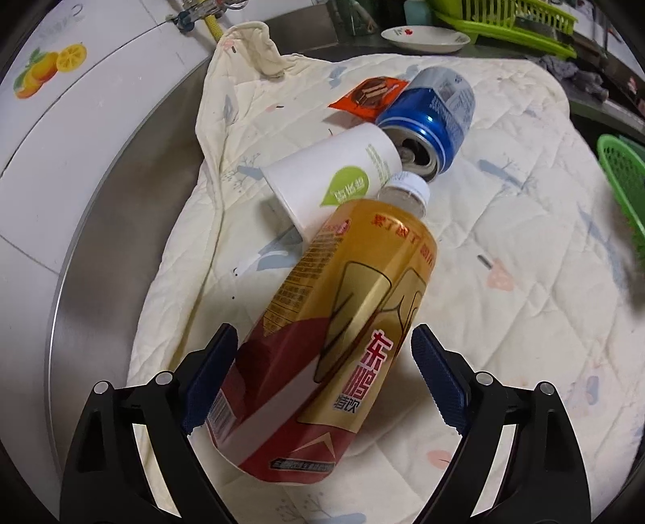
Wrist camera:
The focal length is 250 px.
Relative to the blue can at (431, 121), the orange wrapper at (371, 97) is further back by 3.1 inches.
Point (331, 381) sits 3.4 inches from the camera.
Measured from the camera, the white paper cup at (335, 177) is 5.6 inches away.
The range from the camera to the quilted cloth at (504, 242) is 5.7 inches.
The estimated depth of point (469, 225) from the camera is 6.3 inches.
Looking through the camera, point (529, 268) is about 5.2 inches away.
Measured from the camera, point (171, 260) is 7.8 inches away.
